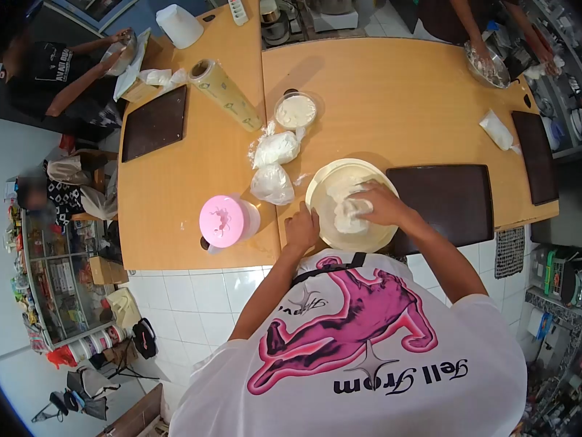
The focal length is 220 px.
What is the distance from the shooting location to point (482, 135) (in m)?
0.488

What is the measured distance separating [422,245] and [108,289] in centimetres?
243.1

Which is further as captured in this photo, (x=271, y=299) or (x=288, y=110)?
(x=288, y=110)

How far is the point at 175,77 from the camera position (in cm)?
64.0

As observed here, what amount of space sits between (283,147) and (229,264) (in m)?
0.382

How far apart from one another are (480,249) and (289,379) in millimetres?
1594

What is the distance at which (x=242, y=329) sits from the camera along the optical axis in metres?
0.375

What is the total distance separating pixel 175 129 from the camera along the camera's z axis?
69.3cm

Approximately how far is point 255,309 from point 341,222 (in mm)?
286

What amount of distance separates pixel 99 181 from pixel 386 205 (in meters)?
1.801

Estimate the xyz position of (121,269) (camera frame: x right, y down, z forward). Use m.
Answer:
(-1.554, 0.460, 1.569)

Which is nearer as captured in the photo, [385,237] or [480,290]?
[480,290]

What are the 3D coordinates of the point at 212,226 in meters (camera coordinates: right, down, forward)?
(-0.179, 0.018, 0.490)

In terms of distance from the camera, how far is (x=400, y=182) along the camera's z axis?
95.3 cm

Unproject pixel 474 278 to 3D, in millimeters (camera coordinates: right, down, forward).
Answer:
(324, 107, 286)

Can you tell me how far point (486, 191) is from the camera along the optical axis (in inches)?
19.61

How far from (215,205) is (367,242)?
38.3 centimetres

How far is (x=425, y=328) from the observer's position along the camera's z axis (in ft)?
0.709

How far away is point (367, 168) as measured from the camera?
524mm

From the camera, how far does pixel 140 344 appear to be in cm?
153.8

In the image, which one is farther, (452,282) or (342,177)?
(342,177)
